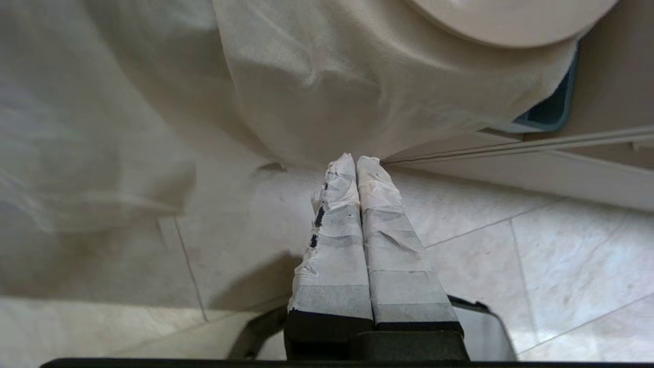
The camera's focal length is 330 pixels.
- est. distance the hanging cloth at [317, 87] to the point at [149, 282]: 0.57 m
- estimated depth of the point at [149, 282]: 0.62 m
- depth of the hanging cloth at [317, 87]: 0.23 m
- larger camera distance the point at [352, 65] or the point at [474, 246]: The point at [474, 246]
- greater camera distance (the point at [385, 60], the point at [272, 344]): The point at [272, 344]
